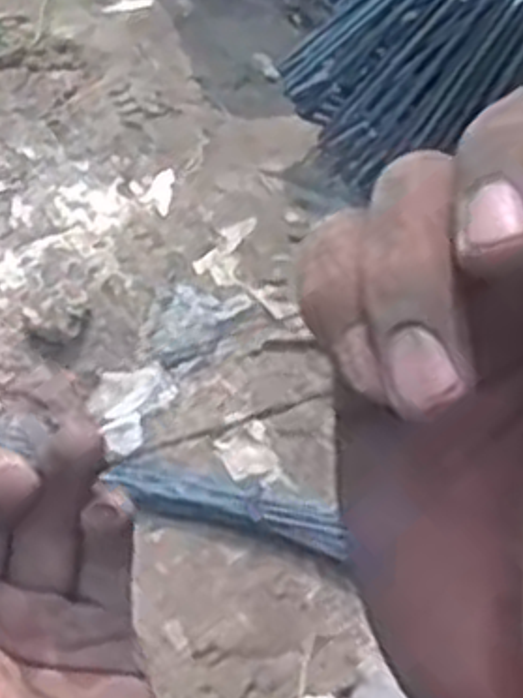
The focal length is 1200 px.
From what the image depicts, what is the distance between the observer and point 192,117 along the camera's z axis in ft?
3.26

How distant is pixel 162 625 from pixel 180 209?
0.34 m

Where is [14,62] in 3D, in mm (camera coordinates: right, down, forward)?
(-218, -251, 1023)

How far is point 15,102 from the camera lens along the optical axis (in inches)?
38.87

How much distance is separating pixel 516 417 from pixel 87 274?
0.66 metres

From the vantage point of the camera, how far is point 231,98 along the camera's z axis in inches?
39.88

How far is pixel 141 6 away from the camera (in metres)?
1.10

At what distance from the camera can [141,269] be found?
0.88 meters

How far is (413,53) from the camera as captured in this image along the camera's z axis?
34.76 inches

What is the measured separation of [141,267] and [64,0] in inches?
14.55

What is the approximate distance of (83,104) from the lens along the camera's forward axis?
99.6cm

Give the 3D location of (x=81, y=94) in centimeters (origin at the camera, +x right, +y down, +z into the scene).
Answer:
(-15.4, -21.8, 100.5)

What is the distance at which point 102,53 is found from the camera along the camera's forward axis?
3.438ft

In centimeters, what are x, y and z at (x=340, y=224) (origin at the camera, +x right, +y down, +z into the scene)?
(1.4, -2.3, 22.1)

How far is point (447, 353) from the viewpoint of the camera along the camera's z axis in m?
0.20
